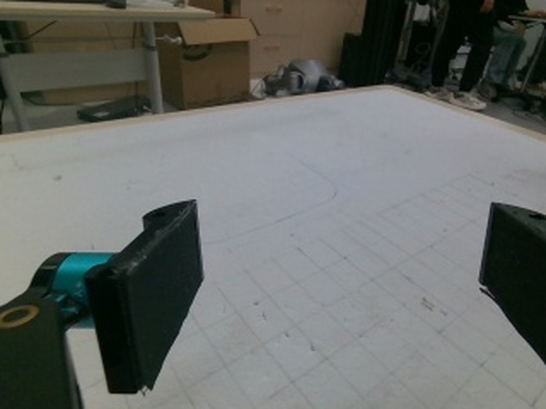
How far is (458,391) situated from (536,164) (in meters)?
0.332

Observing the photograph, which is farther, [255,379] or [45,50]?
[45,50]

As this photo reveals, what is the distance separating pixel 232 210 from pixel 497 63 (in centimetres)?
358.4

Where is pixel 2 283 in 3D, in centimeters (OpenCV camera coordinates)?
(-14.1, 4.2, 20.5)

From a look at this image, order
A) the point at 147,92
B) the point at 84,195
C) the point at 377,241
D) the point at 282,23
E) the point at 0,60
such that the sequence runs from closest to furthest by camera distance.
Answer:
the point at 377,241 < the point at 84,195 < the point at 0,60 < the point at 147,92 < the point at 282,23

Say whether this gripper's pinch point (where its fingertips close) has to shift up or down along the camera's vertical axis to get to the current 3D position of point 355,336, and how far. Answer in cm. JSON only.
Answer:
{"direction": "down", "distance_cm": 5.9}

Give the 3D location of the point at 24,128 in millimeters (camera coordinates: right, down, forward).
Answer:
(-1027, -316, 1627)

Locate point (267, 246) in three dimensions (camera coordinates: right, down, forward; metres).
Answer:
(-0.003, 0.027, 0.241)

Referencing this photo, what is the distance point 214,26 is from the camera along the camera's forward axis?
2170mm

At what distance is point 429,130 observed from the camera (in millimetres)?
455

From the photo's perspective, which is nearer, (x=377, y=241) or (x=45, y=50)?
(x=377, y=241)

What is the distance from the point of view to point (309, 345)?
0.178 meters

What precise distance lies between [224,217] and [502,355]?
18.7 centimetres

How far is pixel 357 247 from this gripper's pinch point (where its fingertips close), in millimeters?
138

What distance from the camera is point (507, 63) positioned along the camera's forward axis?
2.974 m

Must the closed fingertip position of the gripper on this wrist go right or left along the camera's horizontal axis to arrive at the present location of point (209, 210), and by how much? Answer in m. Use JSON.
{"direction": "left", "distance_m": 0.065}

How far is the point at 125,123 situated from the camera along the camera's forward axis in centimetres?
40.9

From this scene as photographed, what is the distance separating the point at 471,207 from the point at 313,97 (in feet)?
1.018

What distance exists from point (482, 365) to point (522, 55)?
12.281ft

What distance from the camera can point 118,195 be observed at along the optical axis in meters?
0.285

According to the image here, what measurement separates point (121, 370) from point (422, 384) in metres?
0.141

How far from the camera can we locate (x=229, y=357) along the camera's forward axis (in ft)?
0.564

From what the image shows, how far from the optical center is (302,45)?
9.533ft

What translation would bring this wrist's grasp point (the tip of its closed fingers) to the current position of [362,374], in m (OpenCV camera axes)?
(0.021, 0.070, 0.053)

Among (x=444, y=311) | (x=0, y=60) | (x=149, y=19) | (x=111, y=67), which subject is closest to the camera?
(x=444, y=311)

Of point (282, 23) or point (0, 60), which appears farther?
point (282, 23)

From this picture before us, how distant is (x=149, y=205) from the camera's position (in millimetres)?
275
